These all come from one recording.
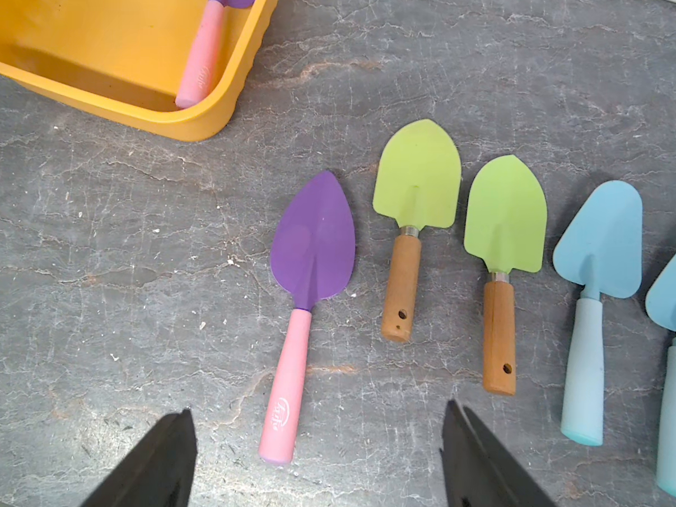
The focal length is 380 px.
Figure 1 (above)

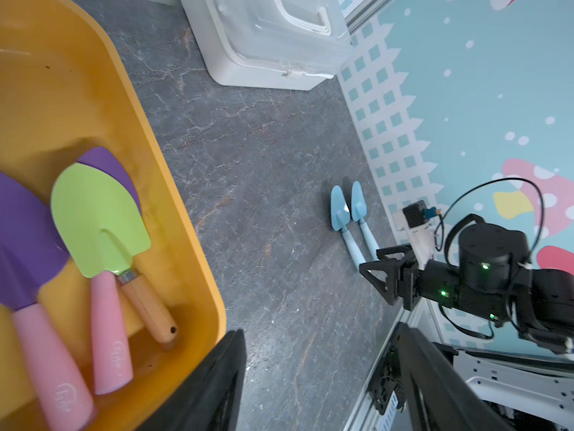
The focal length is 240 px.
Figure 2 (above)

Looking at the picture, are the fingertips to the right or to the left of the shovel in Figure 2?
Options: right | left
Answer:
right
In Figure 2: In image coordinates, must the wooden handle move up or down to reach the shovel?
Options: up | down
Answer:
up
